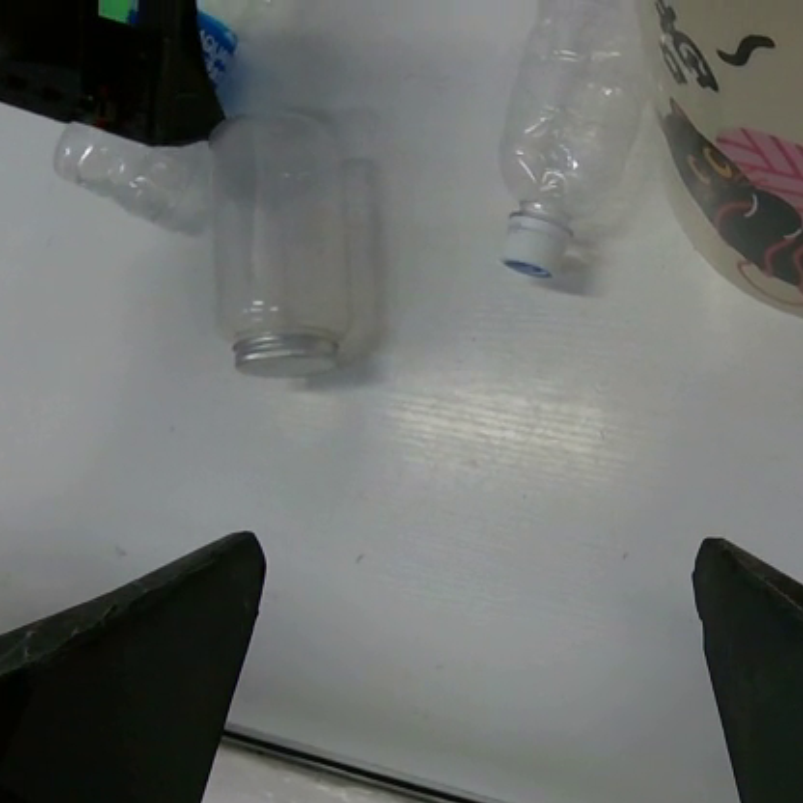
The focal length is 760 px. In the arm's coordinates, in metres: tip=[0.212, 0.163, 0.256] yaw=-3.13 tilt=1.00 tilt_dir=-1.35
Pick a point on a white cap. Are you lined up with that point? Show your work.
White cap: at (535, 246)
Going straight down, the gripper lands at: (644, 539)
Offset right in the image ≈ -0.041 m
Offset up in the image ≈ 0.136 m
Image right, in the arm's axes = (cos(yaw), sin(yaw)) = (cos(-3.13), sin(-3.13)) = (-1.000, -0.012)
Image up, in the arm's axes = (-sin(yaw), cos(yaw)) = (0.012, -1.000)
Move = offset right × image right + offset up × image up = -0.041 × (-1.000, -0.012) + 0.136 × (0.012, -1.000) = (0.043, -0.136) m
Target = tip + move = (0.212, 0.163) + (0.043, -0.136) = (0.255, 0.027) m
Length of the move = √(0.043² + (-0.136)²) = 0.143 m
Lined up (within 0.02 m)? 0.143 ≥ 0.02, so no
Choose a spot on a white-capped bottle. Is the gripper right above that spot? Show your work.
White-capped bottle: at (574, 114)
Going straight down, the gripper lands at: (644, 539)
Offset right in the image ≈ -0.030 m
Offset up in the image ≈ 0.218 m
Image right, in the arm's axes = (cos(yaw), sin(yaw)) = (cos(-3.13), sin(-3.13)) = (-1.000, -0.012)
Image up, in the arm's axes = (-sin(yaw), cos(yaw)) = (0.012, -1.000)
Move = offset right × image right + offset up × image up = -0.030 × (-1.000, -0.012) + 0.218 × (0.012, -1.000) = (0.033, -0.218) m
Target = tip + move = (0.212, 0.163) + (0.033, -0.218) = (0.245, -0.055) m
Length of the move = √(0.033² + (-0.218)²) = 0.220 m
Lined up (within 0.02 m)? 0.220 ≥ 0.02, so no
